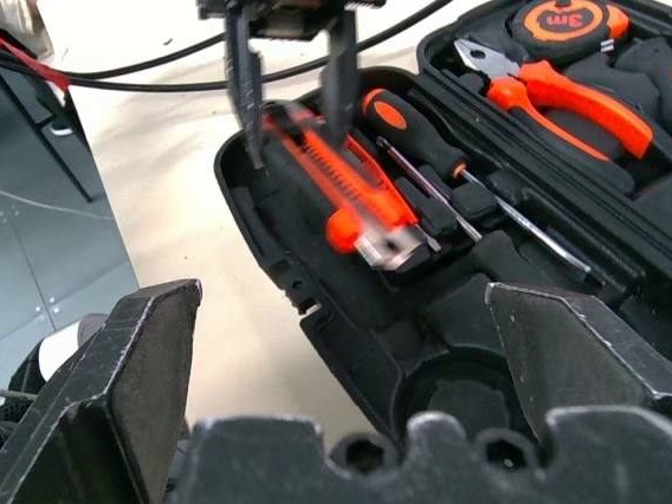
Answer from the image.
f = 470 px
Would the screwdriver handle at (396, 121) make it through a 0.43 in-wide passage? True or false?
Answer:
false
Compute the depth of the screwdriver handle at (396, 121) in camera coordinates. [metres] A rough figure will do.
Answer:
0.27
